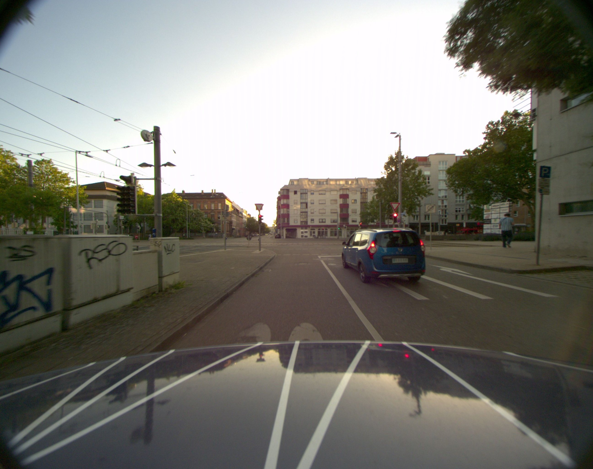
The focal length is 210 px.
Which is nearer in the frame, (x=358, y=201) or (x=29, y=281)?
(x=29, y=281)

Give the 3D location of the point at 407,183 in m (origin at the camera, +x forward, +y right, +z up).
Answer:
(37.14, 19.54, 9.55)

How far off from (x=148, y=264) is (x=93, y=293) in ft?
4.72

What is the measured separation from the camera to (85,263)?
3321 mm

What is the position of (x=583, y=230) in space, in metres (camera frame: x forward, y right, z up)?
(8.00, 10.99, 0.24)

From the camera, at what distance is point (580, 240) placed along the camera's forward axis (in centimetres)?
807

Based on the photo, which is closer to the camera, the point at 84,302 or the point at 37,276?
the point at 37,276

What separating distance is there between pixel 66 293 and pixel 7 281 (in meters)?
0.69

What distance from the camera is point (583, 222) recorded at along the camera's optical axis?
8.00 meters

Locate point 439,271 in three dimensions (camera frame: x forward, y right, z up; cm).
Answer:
(858, 583, -144)

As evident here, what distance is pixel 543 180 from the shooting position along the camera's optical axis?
23.7ft

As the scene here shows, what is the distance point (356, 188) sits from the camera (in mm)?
60798

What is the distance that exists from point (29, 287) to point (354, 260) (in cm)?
694

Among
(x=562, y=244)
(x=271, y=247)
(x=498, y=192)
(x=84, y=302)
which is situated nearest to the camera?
(x=84, y=302)

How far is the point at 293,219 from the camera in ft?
202

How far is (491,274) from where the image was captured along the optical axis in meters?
7.76

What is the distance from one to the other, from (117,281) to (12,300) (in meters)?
1.42

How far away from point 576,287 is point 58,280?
1149cm

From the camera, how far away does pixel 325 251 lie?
62.4ft

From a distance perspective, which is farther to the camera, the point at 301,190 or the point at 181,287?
the point at 301,190

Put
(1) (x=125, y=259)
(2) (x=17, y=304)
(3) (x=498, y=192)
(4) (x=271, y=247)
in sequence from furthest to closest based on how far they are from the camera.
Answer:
(3) (x=498, y=192) → (4) (x=271, y=247) → (1) (x=125, y=259) → (2) (x=17, y=304)

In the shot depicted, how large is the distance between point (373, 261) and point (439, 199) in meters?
68.5

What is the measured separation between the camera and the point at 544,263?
825 centimetres
